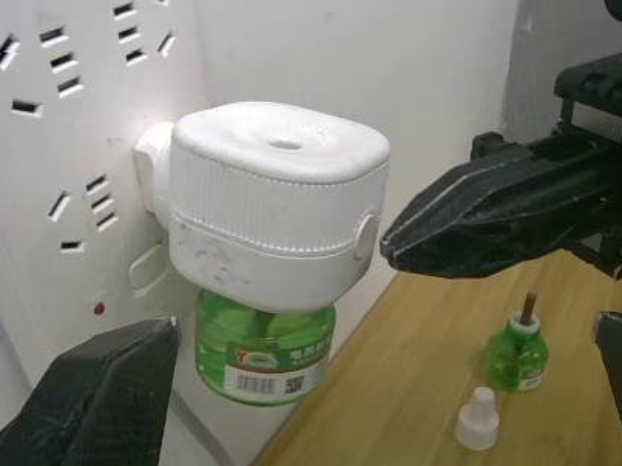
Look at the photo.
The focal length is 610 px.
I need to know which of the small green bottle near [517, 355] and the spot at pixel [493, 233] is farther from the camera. the small green bottle near [517, 355]
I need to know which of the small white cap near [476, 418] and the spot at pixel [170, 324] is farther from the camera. the small white cap near [476, 418]
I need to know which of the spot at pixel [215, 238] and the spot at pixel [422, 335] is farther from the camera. the spot at pixel [422, 335]
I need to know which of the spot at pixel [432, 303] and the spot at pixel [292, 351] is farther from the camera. the spot at pixel [432, 303]
